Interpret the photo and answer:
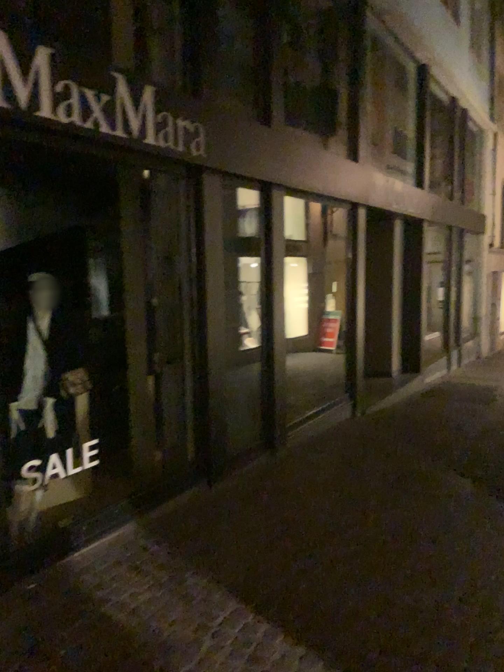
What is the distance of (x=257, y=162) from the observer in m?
4.61

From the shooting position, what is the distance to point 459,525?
12.6ft

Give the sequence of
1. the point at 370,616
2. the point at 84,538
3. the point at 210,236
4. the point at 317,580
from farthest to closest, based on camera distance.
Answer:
the point at 210,236
the point at 84,538
the point at 317,580
the point at 370,616

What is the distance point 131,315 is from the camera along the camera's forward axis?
465 centimetres

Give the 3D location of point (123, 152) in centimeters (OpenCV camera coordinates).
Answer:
(-79, -109, 348)

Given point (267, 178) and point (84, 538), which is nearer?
point (84, 538)

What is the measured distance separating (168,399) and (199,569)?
168 centimetres

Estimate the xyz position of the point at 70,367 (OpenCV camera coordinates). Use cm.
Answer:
(-128, 28, 401)

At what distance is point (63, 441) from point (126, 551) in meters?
1.08

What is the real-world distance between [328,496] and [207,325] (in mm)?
1605

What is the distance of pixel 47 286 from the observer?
3.89 meters

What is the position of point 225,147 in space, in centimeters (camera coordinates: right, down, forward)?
(-19, -139, 431)

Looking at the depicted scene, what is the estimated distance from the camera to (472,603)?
2867 millimetres

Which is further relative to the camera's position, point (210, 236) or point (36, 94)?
point (210, 236)

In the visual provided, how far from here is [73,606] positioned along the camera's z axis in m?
2.78

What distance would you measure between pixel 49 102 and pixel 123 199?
5.42 feet

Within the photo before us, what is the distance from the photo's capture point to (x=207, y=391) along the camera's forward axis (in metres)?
4.41

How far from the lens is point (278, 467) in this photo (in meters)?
4.94

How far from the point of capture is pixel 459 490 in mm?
4508

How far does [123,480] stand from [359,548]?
2.08 meters

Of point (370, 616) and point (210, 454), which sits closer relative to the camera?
point (370, 616)

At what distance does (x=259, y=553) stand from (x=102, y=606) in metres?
0.98

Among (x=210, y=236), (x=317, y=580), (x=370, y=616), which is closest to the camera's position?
(x=370, y=616)
